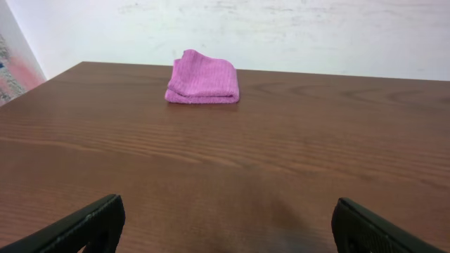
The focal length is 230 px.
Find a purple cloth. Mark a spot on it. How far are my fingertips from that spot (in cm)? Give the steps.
Where the fingertips would meet: pixel (224, 207), depth ≈ 9.5 cm
Purple cloth: pixel (204, 81), depth ≈ 49.4 cm
Forward = object depth - fingertip depth = 49.4 - 9.5 = 39.9 cm
Right of the fingertips ≈ -4.8 cm
Down from the fingertips ≈ -13.3 cm
Distance = √(forward² + right² + down²) = √(39.9² + (-4.8)² + (-13.3)²) = 42.3 cm
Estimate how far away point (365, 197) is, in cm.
28.5
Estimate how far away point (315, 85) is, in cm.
53.6
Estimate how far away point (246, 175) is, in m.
0.32
